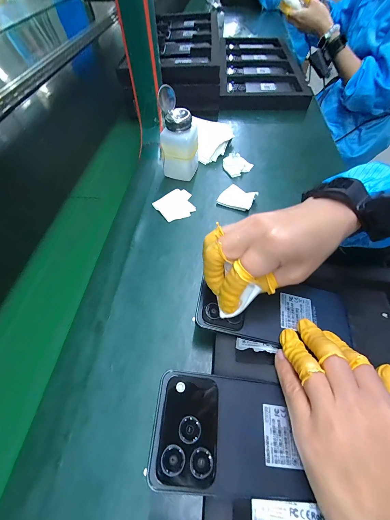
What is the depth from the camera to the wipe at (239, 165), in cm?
43.9
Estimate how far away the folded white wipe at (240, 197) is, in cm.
39.7
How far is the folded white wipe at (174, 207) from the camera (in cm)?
39.4
